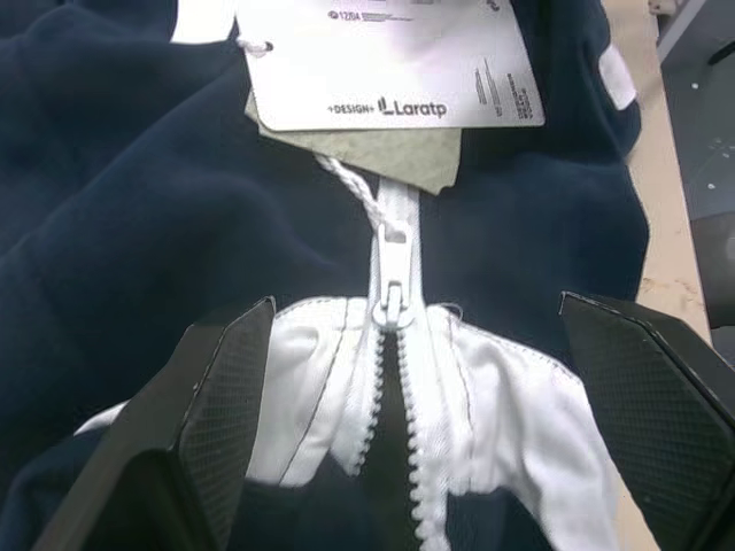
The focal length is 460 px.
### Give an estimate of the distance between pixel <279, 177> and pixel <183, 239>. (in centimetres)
4 cm

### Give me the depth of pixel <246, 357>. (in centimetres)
8 cm

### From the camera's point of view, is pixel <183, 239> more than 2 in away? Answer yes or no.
yes

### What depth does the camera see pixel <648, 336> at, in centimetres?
7 cm

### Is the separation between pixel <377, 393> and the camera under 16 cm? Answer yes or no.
yes

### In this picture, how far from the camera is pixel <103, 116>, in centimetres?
14 cm

